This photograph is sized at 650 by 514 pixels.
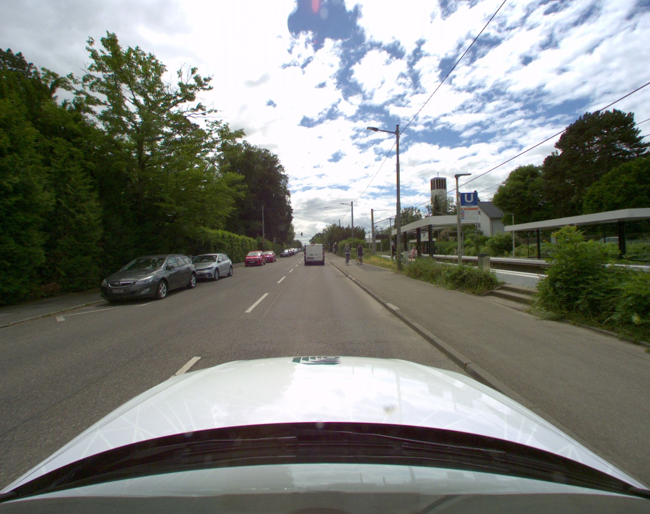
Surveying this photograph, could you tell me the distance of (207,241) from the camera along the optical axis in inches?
933

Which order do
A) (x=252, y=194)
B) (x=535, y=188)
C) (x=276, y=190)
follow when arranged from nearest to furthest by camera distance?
1. (x=535, y=188)
2. (x=252, y=194)
3. (x=276, y=190)

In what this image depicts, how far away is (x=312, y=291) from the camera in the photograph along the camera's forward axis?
10.5 m

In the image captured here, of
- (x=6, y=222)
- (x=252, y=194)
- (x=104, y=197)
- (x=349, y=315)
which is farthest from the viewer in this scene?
(x=252, y=194)

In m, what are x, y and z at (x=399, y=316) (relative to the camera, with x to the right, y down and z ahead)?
(1.62, 1.27, 6.48)

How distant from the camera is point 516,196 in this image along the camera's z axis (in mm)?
45317

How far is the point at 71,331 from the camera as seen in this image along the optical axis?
584 centimetres

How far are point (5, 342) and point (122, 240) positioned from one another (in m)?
8.68

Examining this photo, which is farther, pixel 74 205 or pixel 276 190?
pixel 276 190

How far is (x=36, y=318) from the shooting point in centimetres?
712

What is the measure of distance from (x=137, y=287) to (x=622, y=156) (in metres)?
52.8

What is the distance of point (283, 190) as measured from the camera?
66.1 metres

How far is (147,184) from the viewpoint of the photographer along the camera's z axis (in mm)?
14428

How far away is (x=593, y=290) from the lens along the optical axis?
17.9 ft

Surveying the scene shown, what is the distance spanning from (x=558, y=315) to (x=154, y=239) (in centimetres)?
1689

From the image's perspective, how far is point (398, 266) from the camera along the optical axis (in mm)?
17493

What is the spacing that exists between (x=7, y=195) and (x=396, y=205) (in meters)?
16.6

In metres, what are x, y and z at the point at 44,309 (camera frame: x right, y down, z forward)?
(-8.13, 1.50, 8.05)

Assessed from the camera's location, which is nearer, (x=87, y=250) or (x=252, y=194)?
(x=87, y=250)

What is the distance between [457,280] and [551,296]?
403cm

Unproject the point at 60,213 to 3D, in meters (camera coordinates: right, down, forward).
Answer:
(-9.95, -1.60, 10.37)

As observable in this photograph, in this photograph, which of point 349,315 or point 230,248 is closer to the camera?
point 349,315

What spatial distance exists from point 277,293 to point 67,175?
9210 mm
